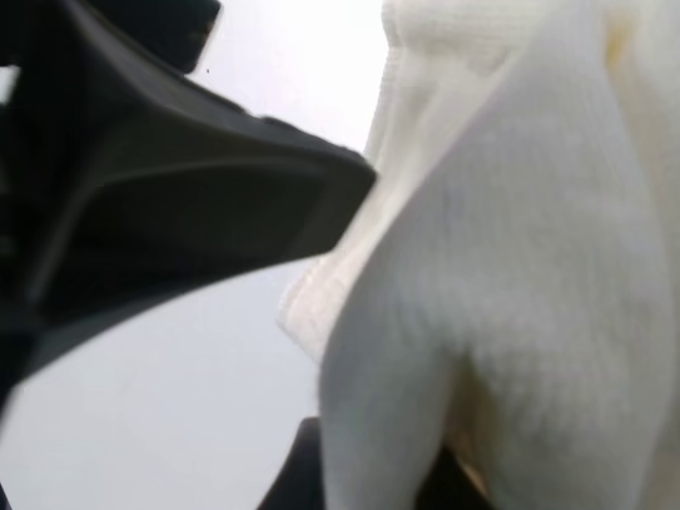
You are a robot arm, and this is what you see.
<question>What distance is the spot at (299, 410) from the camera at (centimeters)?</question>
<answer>Approx. 23.8 centimeters.</answer>
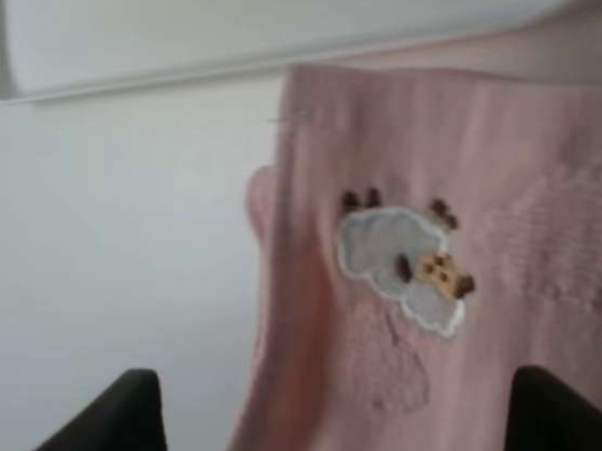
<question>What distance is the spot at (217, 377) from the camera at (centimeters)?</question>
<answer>Approx. 26.9 centimeters.</answer>
